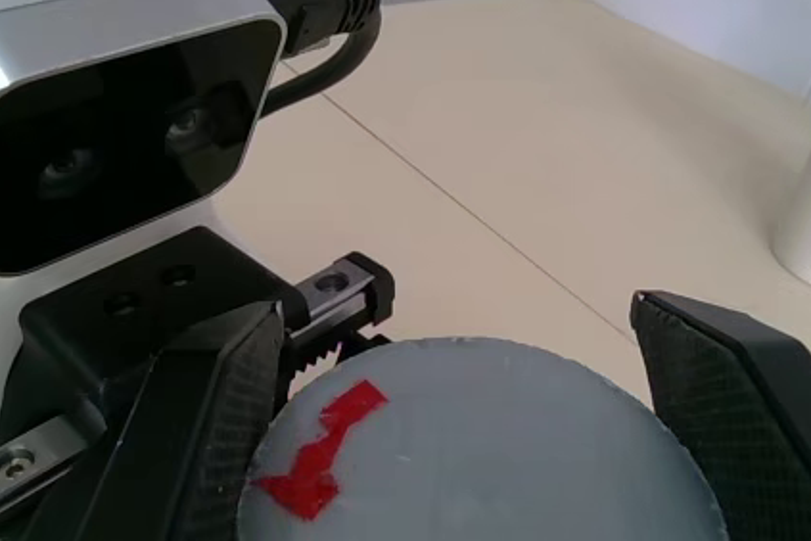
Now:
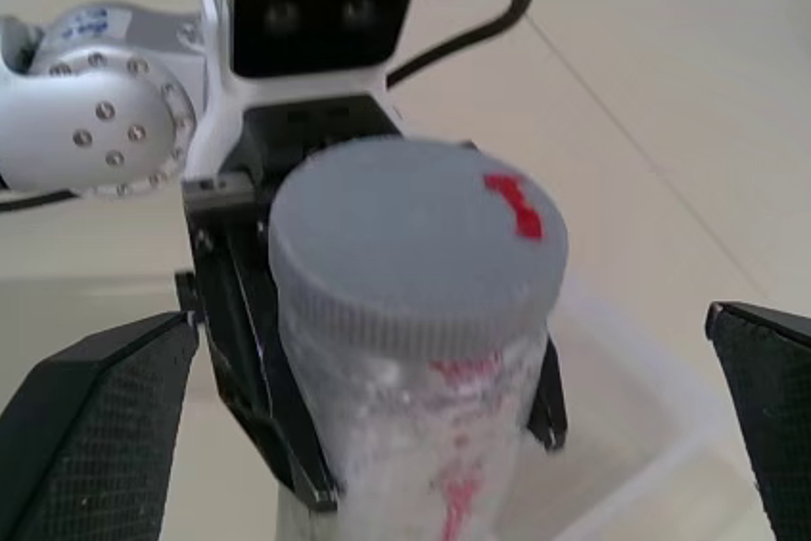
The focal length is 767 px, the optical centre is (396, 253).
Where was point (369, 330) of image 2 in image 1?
out of view
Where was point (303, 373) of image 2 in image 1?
out of view
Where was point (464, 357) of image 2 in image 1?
out of view
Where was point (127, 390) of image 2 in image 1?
on the gripper
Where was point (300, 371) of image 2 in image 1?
out of view
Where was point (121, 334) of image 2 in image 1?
on the gripper
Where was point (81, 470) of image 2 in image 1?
on the gripper
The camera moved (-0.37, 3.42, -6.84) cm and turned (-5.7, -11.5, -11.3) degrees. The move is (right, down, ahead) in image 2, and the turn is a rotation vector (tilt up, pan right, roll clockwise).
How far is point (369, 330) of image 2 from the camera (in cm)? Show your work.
Same point in image 1: out of view, so can't triangulate
Depth ≈ 10.6 cm
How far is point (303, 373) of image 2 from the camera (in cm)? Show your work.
Same point in image 1: out of view, so can't triangulate
Depth ≈ 12.4 cm
